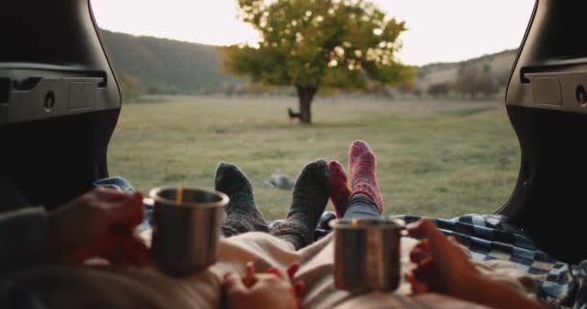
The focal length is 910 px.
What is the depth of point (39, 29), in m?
1.29
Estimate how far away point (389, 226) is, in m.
0.91
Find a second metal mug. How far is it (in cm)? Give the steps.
Location: (185, 228)
Edges: (180, 275), (191, 188)
Span in pixels = √((191 - 180)² + (275 - 188)²) = 88 px
True span ≈ 8.5 cm
Distance from the camera = focal length × true span / span in pixels = 910 × 8.5 / 88 = 87.9 cm
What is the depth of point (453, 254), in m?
0.96
